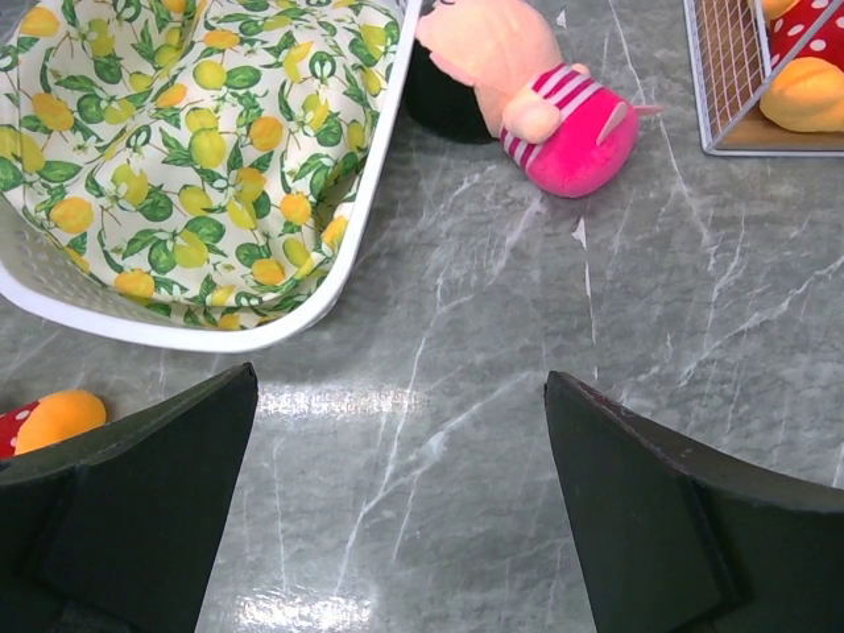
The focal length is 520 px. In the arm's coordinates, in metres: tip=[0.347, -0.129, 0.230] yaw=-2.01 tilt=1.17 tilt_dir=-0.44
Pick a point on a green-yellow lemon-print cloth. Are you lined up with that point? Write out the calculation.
Green-yellow lemon-print cloth: pixel (186, 137)
Going straight down, the gripper lands at: (415, 435)
Gap right in the picture ≈ -0.141 m
Gap up in the picture ≈ 0.169 m
Picture right, in the arm's axes = (cos(yaw), sin(yaw)) = (cos(-2.01), sin(-2.01)) = (-0.425, -0.905)
Picture up, in the arm's axes = (-sin(yaw), cos(yaw)) = (0.905, -0.425)
Move = gap right × picture right + gap up × picture up = -0.141 × (-0.425, -0.905) + 0.169 × (0.905, -0.425) = (0.213, 0.056) m
Target = tip + move = (0.347, -0.129) + (0.213, 0.056) = (0.560, -0.073) m
Distance to move = √(0.213² + 0.056²) = 0.220 m
Lined up (within 0.02 m)? 0.220 ≥ 0.02, so no
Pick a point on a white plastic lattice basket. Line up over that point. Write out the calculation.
White plastic lattice basket: pixel (40, 280)
Going straight down, the gripper lands at: (415, 435)
Gap right in the picture ≈ -0.238 m
Gap up in the picture ≈ 0.087 m
Picture right, in the arm's axes = (cos(yaw), sin(yaw)) = (cos(-2.01), sin(-2.01)) = (-0.425, -0.905)
Picture up, in the arm's axes = (-sin(yaw), cos(yaw)) = (0.905, -0.425)
Move = gap right × picture right + gap up × picture up = -0.238 × (-0.425, -0.905) + 0.087 × (0.905, -0.425) = (0.180, 0.178) m
Target = tip + move = (0.347, -0.129) + (0.180, 0.178) = (0.527, 0.049) m
Distance to move = √(0.180² + 0.178²) = 0.253 m
Lined up to begin with (within 0.02 m)? 0.253 ≥ 0.02, so no
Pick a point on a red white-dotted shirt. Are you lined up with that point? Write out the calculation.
Red white-dotted shirt: pixel (824, 46)
Going straight down, the gripper lands at: (415, 435)
Gap right in the picture ≈ 0.261 m
Gap up in the picture ≈ 0.239 m
Picture right, in the arm's axes = (cos(yaw), sin(yaw)) = (cos(-2.01), sin(-2.01)) = (-0.425, -0.905)
Picture up, in the arm's axes = (-sin(yaw), cos(yaw)) = (0.905, -0.425)
Move = gap right × picture right + gap up × picture up = 0.261 × (-0.425, -0.905) + 0.239 × (0.905, -0.425) = (0.105, -0.338) m
Target = tip + move = (0.347, -0.129) + (0.105, -0.338) = (0.452, -0.467) m
Distance to move = √(0.105² + (-0.338)²) = 0.354 m
Lined up (within 0.02 m)? 0.354 ≥ 0.02, so no
